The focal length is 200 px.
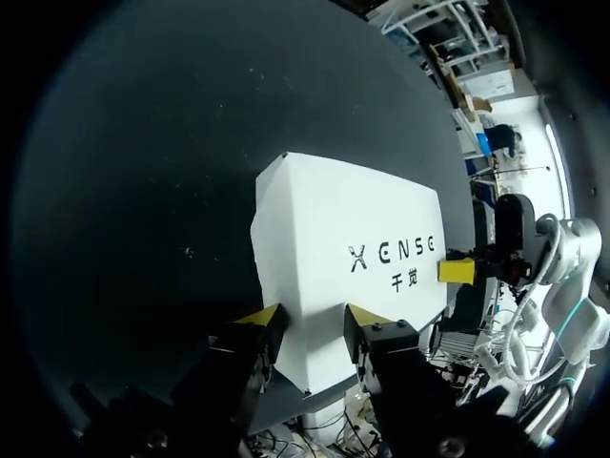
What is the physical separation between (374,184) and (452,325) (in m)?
1.267

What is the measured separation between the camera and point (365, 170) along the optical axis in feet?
0.440

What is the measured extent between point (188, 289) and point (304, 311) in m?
0.071

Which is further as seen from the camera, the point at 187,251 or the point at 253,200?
the point at 253,200

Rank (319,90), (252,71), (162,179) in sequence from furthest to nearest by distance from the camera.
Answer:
(319,90) > (252,71) > (162,179)

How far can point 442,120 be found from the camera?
41.0 cm

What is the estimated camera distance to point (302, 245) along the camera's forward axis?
102mm

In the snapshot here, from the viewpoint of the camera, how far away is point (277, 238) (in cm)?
11.0

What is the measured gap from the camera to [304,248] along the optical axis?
0.337ft

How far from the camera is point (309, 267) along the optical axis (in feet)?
0.339

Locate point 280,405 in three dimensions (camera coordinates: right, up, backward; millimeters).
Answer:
(-28, -145, -126)

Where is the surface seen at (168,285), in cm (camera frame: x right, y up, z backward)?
(-8.6, -2.9, -9.3)

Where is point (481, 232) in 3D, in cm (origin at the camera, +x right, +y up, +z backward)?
(87.0, 2.0, -77.2)

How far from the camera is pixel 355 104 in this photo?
0.194 m

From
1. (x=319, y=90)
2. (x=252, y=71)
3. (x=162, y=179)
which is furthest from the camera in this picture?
(x=319, y=90)

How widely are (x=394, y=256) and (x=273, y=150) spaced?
0.122 m

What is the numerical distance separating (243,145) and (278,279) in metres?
0.093

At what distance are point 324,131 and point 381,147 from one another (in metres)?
0.086

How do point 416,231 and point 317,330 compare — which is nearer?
point 317,330

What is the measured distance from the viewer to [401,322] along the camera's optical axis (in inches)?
3.22

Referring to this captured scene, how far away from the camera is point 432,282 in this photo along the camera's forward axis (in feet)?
0.629

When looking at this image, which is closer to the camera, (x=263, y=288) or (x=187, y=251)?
(x=187, y=251)

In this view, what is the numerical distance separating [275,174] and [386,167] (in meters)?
0.157
